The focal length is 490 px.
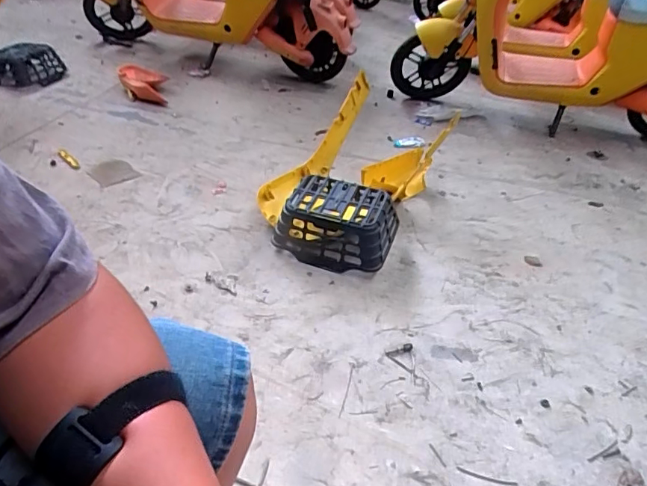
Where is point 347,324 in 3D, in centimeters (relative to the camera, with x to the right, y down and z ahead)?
(5.5, 19.2, 114.9)

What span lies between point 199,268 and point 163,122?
0.850 m

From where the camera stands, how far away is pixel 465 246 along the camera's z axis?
4.831 ft

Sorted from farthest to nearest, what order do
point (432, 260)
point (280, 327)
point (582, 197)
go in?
1. point (582, 197)
2. point (432, 260)
3. point (280, 327)

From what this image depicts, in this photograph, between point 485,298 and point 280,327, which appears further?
point 485,298

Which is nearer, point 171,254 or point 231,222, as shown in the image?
point 171,254

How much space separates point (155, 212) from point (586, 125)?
2125 mm

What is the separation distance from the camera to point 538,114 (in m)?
2.379

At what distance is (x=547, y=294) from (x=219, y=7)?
6.058 feet

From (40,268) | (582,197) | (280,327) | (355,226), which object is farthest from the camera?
(582,197)

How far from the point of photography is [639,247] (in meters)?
1.573

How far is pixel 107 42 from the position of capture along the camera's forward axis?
2.361 m

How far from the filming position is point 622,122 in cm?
240.6

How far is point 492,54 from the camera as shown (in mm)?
2321

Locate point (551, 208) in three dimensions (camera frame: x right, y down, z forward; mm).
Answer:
(821, -125, 1763)

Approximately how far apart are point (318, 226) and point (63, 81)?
4.689ft

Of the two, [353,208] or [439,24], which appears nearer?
[353,208]

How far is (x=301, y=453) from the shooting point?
87.9cm

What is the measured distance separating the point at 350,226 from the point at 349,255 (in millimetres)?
78

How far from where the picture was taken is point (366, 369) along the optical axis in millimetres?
1051

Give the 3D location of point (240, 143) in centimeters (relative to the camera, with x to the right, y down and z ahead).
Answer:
(-30.3, -36.4, 180.0)

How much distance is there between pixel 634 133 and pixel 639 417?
6.129 feet

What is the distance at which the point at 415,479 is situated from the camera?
859mm
